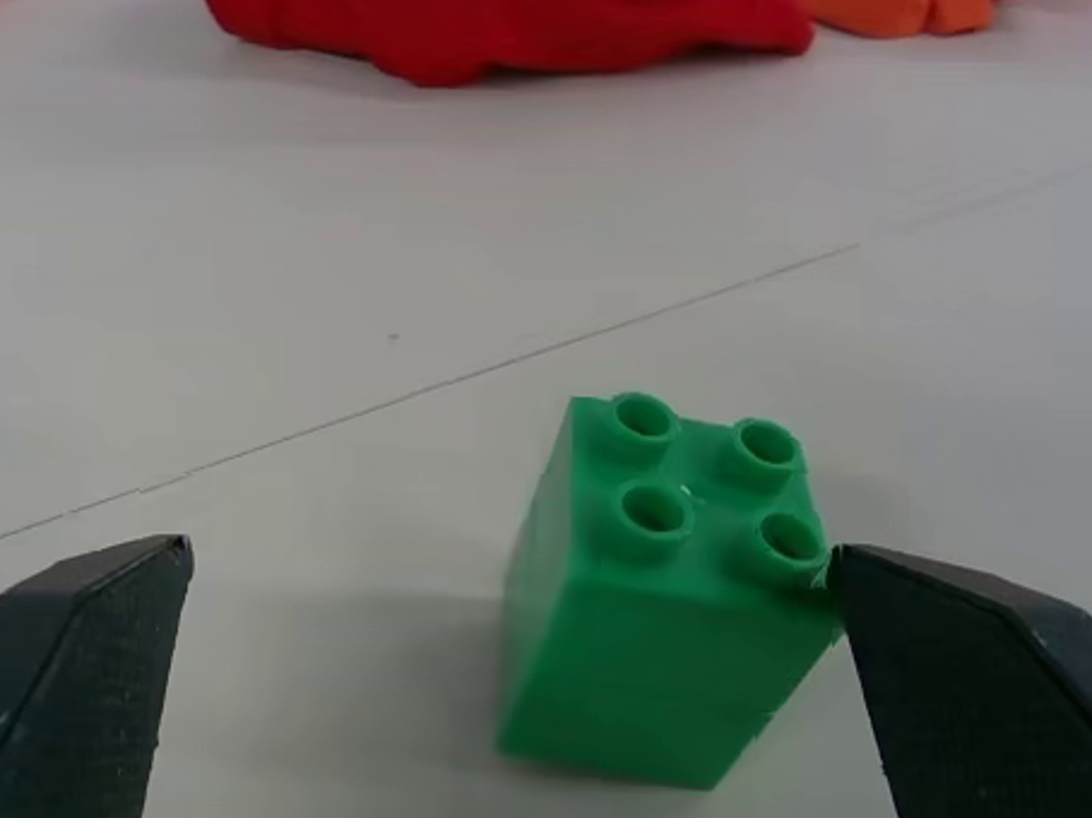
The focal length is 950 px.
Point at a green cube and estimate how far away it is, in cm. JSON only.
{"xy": [669, 607], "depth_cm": 10.4}
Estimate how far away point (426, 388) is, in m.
0.193
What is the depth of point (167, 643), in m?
0.093
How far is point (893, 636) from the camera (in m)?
0.089
